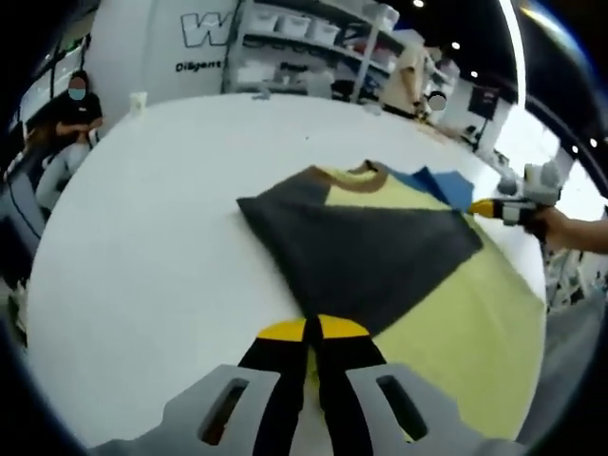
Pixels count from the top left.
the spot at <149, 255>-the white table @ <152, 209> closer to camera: The spot at <149, 255>
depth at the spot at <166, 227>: 0.157 meters
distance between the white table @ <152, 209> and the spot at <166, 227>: 0.039 meters
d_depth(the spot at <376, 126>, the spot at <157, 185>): 0.425 meters
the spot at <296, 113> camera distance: 0.516 meters
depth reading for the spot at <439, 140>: 0.921 meters
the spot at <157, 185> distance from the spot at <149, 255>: 0.109 meters
